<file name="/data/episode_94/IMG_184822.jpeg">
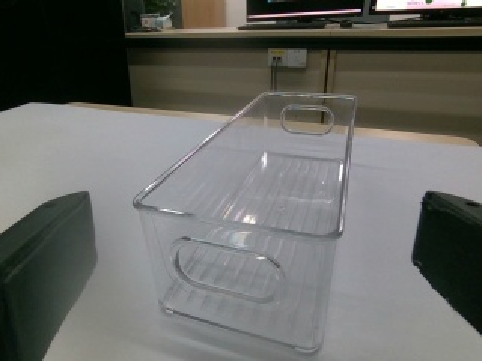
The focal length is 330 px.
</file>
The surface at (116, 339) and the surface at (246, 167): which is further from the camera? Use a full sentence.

Of the surface at (116, 339) and the surface at (246, 167), the one with the larger depth is the surface at (246, 167).

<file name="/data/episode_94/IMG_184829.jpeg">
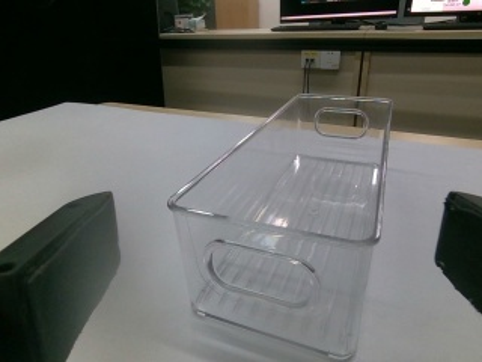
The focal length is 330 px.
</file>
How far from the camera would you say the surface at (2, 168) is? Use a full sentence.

The scene depth at the surface at (2, 168) is 400 millimetres.

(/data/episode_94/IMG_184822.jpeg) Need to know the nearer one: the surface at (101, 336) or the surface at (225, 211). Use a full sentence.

Weighing the surface at (101, 336) against the surface at (225, 211) for camera distance, the nearer is the surface at (101, 336).

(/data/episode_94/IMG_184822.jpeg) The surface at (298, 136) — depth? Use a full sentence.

From where the picture was taken, the surface at (298, 136) is about 390 millimetres away.

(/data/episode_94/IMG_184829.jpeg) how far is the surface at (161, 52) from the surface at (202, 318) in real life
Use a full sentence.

In the real scene, the surface at (202, 318) and the surface at (161, 52) are separated by 1786 millimetres, point to point.

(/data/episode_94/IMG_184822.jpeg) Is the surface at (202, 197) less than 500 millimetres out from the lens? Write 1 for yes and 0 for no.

1

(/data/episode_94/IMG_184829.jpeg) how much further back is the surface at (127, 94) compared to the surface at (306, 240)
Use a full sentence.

Behind the surface at (306, 240), at a greater camera distance, sits the surface at (127, 94), by 1380 millimetres.

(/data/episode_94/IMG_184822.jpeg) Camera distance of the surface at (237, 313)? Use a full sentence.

Judging by eye, the surface at (237, 313) is 177 millimetres from the camera.

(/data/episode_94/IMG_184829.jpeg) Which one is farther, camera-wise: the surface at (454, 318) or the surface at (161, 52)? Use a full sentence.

Comparing the surface at (161, 52) and the surface at (454, 318), the more distant object is the surface at (161, 52).

